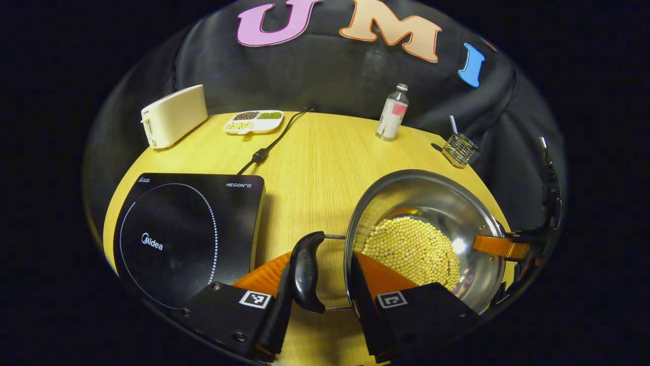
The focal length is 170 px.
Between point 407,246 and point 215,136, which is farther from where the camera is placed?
point 215,136

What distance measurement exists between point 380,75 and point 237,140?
0.482 m

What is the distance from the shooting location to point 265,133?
358mm

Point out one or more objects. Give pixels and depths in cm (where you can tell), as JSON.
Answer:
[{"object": "pot", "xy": [424, 239], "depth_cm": 19.7}, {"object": "cooktop", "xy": [185, 231]}]

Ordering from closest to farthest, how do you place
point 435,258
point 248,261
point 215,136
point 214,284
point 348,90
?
1. point 214,284
2. point 248,261
3. point 435,258
4. point 215,136
5. point 348,90

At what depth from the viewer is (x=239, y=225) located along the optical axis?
5.61 inches

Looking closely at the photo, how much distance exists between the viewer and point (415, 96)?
42.7 centimetres

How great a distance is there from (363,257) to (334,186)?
0.508 ft

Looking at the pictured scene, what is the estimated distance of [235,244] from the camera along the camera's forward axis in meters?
0.128

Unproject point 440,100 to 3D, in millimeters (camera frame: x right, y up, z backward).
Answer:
(439, 378, -422)

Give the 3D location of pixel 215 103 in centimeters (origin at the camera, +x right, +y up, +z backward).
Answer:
(-43.0, 36.5, -44.1)

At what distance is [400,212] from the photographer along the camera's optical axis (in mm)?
218

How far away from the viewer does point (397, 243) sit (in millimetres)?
189

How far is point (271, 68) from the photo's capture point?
373 mm

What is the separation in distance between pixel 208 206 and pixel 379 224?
0.707ft

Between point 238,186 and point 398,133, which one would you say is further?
point 398,133

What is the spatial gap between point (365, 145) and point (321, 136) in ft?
0.352

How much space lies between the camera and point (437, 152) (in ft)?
1.372
